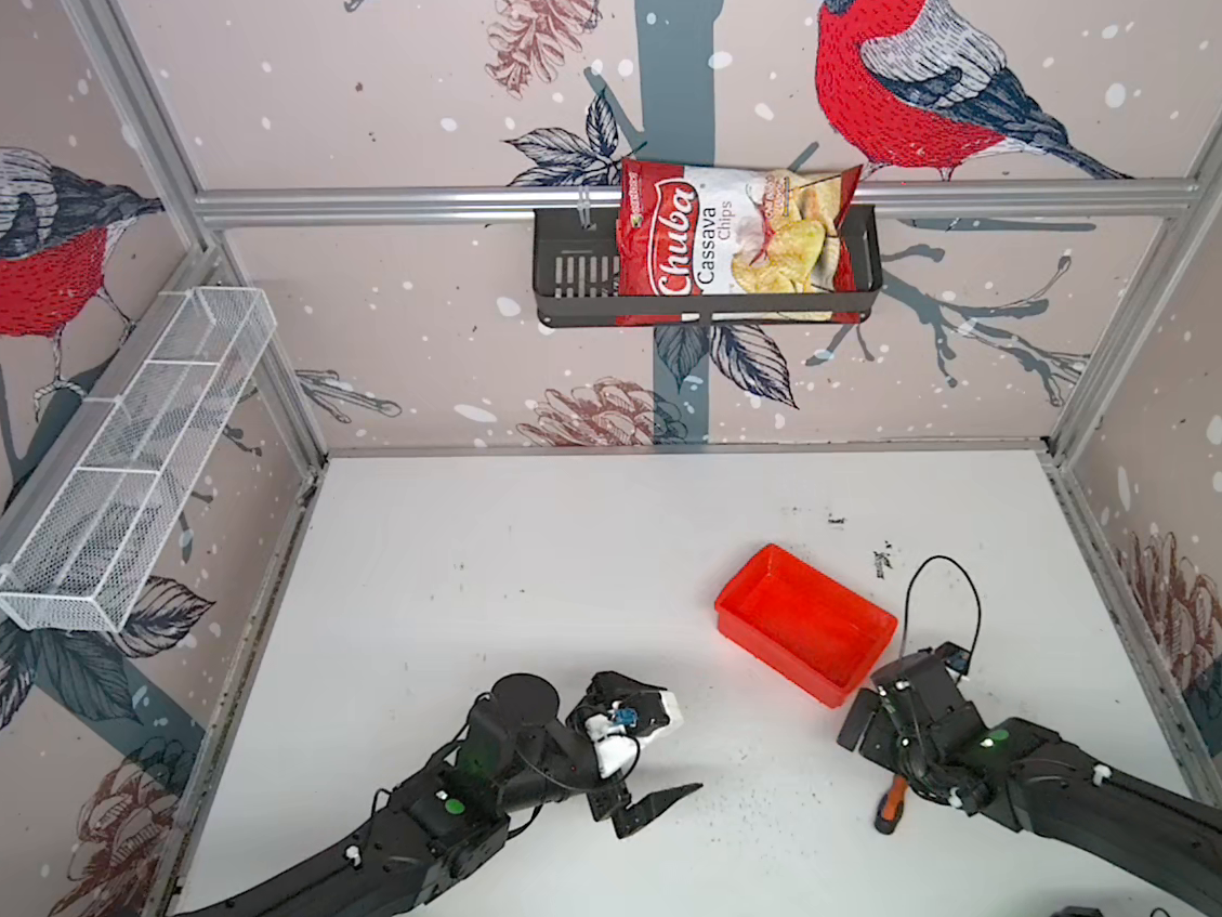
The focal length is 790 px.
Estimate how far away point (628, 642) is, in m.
1.015
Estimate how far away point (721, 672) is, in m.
0.993
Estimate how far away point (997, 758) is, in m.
0.626
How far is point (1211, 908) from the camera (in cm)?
47.9
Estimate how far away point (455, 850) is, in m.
0.585
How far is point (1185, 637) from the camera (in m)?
1.004
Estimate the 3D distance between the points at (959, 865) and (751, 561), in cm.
41.6
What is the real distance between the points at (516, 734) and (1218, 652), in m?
0.852
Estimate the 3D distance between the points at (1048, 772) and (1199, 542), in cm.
56.6
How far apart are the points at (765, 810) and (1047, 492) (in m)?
0.666
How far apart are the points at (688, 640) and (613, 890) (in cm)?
31.4
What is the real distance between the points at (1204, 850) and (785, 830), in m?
0.447
